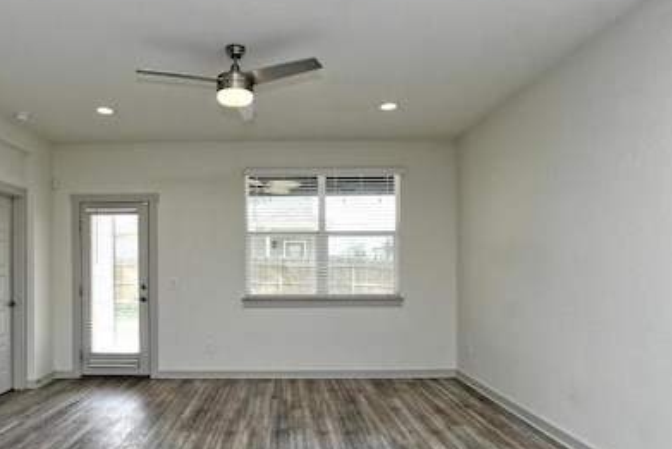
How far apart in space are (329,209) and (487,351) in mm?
2258

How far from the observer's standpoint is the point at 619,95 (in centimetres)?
310

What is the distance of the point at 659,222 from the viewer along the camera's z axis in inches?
108

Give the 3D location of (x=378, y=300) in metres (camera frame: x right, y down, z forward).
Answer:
(0.47, 0.87, 5.55)

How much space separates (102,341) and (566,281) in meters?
4.71

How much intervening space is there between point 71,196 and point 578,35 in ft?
16.5

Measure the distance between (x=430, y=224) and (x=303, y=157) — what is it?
5.40 ft

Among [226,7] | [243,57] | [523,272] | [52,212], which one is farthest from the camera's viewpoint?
[52,212]

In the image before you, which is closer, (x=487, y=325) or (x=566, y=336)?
(x=566, y=336)

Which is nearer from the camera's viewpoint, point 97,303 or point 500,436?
point 500,436

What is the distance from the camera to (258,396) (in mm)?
4577

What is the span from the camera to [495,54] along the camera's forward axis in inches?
139

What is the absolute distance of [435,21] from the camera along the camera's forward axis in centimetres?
303

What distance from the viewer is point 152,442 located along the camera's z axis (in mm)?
3273

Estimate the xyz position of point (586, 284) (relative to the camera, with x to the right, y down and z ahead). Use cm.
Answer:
(161, 40, 333)

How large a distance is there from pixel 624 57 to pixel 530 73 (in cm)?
86

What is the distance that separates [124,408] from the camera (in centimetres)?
410

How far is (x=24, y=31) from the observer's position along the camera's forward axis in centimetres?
286

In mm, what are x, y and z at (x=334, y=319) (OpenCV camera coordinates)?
(-37, 1088, 5503)

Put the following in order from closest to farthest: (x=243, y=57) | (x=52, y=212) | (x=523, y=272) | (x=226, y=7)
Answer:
(x=226, y=7), (x=243, y=57), (x=523, y=272), (x=52, y=212)

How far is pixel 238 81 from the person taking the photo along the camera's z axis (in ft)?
9.88

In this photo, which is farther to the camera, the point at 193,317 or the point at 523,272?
the point at 193,317

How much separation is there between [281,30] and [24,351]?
4.15 metres
